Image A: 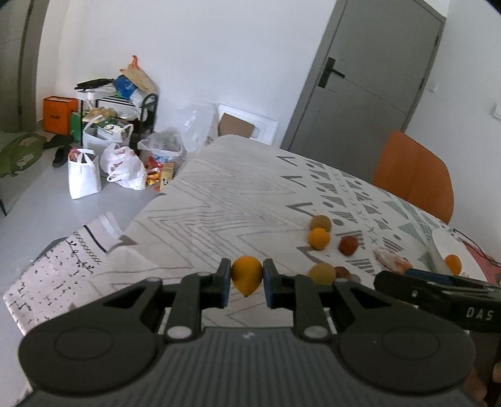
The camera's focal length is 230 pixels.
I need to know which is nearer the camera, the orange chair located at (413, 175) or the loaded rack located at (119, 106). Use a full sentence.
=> Between the orange chair located at (413, 175) and the loaded rack located at (119, 106), the one that comes first in depth is the orange chair.
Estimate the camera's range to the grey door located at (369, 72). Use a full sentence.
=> The photo places the grey door located at (369, 72) at a depth of 1.30 m.
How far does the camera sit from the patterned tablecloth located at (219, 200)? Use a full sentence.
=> The range from the camera to the patterned tablecloth located at (219, 200) is 0.28 m.
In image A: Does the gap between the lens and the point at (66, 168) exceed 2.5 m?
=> No.
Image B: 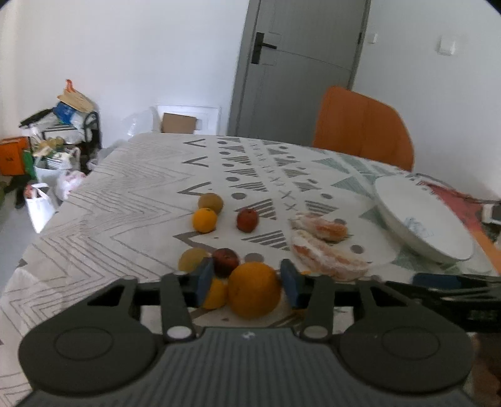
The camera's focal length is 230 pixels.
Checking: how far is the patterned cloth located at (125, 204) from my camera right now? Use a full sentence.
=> The depth of the patterned cloth located at (125, 204) is 0.24 m.
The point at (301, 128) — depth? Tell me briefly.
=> The point at (301, 128) is at a depth of 1.70 m.
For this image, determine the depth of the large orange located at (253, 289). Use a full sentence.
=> Along the camera's viewing axis, the large orange located at (253, 289) is 0.14 m out.
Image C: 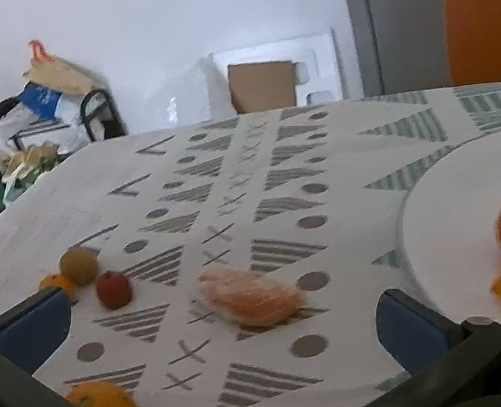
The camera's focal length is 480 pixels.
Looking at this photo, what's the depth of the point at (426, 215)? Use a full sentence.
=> The photo places the point at (426, 215) at a depth of 0.25 m.
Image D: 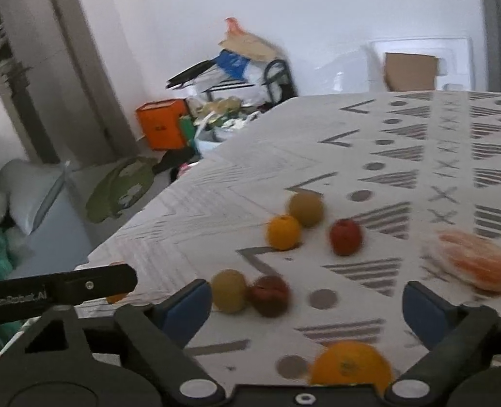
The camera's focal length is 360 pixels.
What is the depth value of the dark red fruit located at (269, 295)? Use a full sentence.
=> The camera is separated from the dark red fruit located at (269, 295) by 0.21 m.
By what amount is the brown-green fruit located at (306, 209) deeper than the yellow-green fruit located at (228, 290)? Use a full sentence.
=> The range offset of the brown-green fruit located at (306, 209) beyond the yellow-green fruit located at (228, 290) is 0.04 m.
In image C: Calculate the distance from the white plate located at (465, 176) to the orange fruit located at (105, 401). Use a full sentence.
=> The white plate located at (465, 176) and the orange fruit located at (105, 401) are 0.23 m apart.
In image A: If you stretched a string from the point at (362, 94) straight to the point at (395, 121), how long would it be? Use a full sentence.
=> The segment joining the point at (362, 94) and the point at (395, 121) has a length of 0.36 m.
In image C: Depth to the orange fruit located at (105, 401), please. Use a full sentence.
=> The orange fruit located at (105, 401) sits 0.20 m from the camera.
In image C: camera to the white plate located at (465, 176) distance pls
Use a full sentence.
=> The distance from the camera to the white plate located at (465, 176) is 0.27 m.
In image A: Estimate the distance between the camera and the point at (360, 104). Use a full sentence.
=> The range from the camera to the point at (360, 104) is 1.45 m.
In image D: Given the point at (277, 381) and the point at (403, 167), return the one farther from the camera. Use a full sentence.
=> Between the point at (277, 381) and the point at (403, 167), the object deeper in the scene is the point at (403, 167).
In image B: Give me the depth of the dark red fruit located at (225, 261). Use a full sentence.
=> Looking through the camera, the dark red fruit located at (225, 261) is about 0.19 m away.
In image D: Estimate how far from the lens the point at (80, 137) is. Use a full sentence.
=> The range from the camera to the point at (80, 137) is 2.82 m.
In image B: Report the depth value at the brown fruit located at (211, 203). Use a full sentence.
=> The z-distance from the camera to the brown fruit located at (211, 203) is 0.25 m.
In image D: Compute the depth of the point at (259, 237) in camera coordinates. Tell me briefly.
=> The depth of the point at (259, 237) is 0.28 m.
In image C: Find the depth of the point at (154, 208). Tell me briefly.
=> The point at (154, 208) is at a depth of 0.39 m.
